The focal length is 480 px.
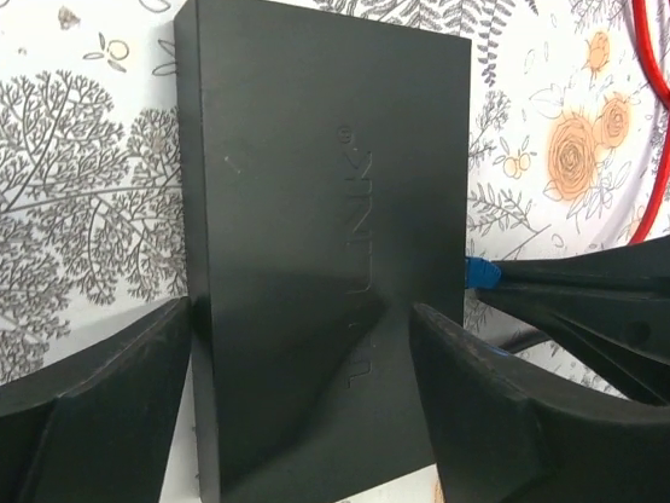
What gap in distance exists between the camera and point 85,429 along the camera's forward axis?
0.08 meters

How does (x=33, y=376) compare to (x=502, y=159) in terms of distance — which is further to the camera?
(x=502, y=159)

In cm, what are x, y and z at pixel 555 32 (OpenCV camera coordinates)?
(10.6, -10.5, 23.4)

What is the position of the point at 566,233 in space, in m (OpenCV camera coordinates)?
(0.122, -0.009, 0.256)

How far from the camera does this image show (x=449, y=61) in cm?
16.4

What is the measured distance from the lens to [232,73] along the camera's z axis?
0.12m

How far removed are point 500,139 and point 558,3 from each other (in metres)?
0.07

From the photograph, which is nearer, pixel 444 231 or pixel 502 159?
pixel 444 231

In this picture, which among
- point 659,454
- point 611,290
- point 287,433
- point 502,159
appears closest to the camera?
point 659,454

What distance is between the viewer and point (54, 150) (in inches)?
5.00

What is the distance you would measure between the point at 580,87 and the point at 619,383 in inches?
5.80

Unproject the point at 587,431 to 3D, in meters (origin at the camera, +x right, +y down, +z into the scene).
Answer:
(0.031, 0.022, 0.059)

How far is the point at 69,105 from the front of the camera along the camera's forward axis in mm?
128

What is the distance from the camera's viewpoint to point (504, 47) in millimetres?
216

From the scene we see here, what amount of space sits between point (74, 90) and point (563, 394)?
139 mm

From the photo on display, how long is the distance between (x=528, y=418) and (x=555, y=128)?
20.4cm

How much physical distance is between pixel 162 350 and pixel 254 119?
6.6 cm

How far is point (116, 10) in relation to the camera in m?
0.13

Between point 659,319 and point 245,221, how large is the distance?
0.12 meters

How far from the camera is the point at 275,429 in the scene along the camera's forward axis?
5.67 inches

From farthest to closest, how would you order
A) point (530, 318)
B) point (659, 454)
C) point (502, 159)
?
1. point (502, 159)
2. point (530, 318)
3. point (659, 454)

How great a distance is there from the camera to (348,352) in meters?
0.15

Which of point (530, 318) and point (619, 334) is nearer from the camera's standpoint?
point (619, 334)
